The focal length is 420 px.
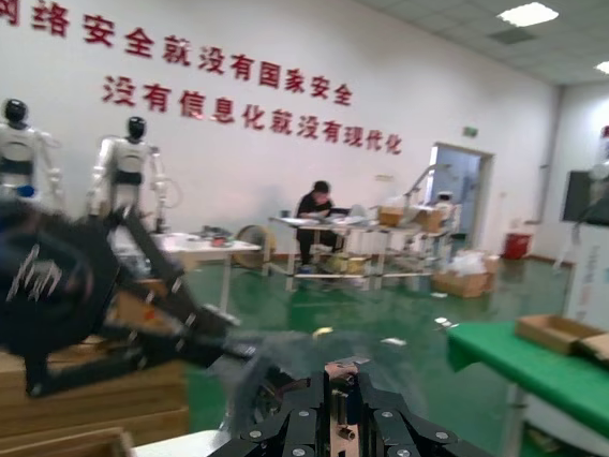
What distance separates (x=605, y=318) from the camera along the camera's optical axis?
197.2 cm

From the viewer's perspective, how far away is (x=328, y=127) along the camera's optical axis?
20.900ft

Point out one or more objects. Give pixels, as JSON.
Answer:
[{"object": "graphics card", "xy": [346, 431]}]

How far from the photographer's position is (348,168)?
21.890 ft

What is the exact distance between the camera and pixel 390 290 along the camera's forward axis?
16.528 ft

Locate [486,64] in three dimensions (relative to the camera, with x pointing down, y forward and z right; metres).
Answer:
(-3.069, 7.824, 3.409)

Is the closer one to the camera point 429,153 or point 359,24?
point 359,24

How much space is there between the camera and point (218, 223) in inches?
225.73

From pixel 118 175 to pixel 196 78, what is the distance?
2001 mm

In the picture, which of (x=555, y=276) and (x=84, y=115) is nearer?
(x=84, y=115)

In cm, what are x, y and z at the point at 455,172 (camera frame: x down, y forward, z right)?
(-111.7, 830.3, 299.1)

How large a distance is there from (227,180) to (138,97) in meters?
1.484

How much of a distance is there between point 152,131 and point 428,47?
477.2cm

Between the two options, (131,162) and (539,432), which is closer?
(539,432)

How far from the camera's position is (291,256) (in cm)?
521.7

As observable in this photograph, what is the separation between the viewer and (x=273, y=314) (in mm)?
3733

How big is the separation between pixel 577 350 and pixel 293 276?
3882 mm

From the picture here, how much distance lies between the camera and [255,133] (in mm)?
5821
